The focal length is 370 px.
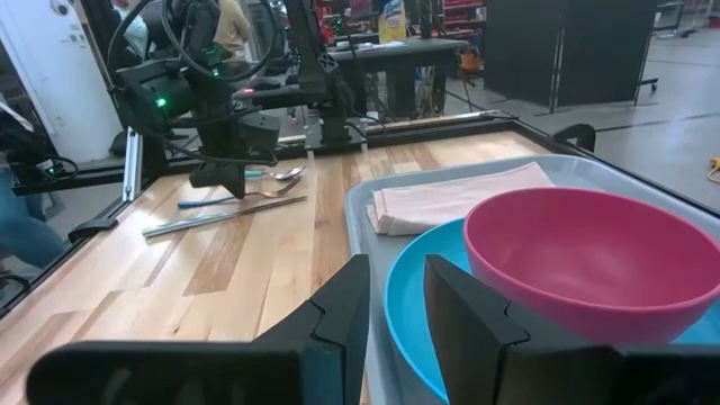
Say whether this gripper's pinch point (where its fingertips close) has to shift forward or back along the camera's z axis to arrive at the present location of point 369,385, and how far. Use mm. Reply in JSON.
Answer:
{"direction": "forward", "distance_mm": 134}

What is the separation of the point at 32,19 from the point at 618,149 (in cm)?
455.8

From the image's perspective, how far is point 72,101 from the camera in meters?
2.945

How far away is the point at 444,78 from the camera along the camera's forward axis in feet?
4.724

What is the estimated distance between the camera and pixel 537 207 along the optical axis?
310 millimetres

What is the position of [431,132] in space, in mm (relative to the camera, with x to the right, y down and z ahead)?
(145, -150, 753)

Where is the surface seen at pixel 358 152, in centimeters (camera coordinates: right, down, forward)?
(-0.5, -10.4, 72.5)

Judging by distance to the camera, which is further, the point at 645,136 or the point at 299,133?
the point at 645,136

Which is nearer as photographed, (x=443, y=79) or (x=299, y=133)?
(x=299, y=133)

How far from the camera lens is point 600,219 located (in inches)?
11.61

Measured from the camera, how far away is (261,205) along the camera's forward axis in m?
0.543

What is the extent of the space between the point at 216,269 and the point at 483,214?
0.292m

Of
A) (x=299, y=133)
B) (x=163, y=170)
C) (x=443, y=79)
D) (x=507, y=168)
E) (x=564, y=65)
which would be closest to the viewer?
(x=507, y=168)

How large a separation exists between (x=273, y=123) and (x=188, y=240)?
0.196 metres

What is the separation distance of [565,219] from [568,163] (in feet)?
0.930

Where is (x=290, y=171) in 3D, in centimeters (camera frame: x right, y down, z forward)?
(-12.2, -5.9, 63.8)

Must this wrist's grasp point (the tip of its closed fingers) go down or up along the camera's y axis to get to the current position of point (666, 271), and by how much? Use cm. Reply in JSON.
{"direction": "down", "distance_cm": 2.7}

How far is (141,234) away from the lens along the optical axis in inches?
19.91

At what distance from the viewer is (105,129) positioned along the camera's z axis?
3.128 metres

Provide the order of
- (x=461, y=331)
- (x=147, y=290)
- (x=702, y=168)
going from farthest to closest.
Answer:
(x=702, y=168) > (x=147, y=290) > (x=461, y=331)

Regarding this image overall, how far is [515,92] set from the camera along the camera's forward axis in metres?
4.252

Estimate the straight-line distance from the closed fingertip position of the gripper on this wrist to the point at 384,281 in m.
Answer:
0.254

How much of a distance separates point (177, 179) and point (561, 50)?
158.20 inches

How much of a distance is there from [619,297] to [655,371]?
29.3 centimetres

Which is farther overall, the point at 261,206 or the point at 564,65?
the point at 564,65

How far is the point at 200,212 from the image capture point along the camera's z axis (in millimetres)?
551

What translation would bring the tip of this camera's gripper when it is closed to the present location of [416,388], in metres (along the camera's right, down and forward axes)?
(0.027, 0.104, 0.134)
